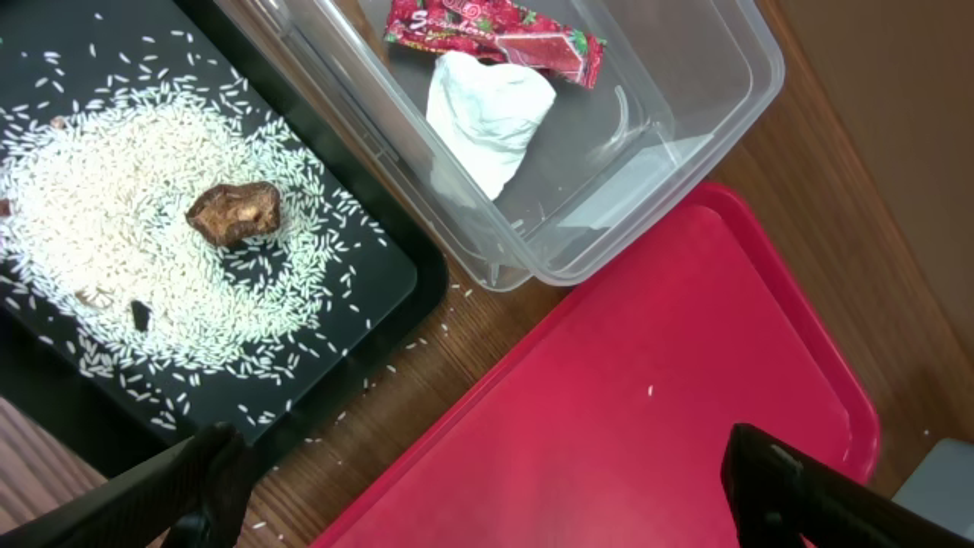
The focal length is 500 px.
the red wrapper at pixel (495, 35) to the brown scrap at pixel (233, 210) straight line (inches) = 7.2
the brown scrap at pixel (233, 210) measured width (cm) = 3.1
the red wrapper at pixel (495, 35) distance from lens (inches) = 11.8
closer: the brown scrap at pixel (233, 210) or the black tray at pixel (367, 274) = brown scrap
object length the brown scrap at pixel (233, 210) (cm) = 4.5
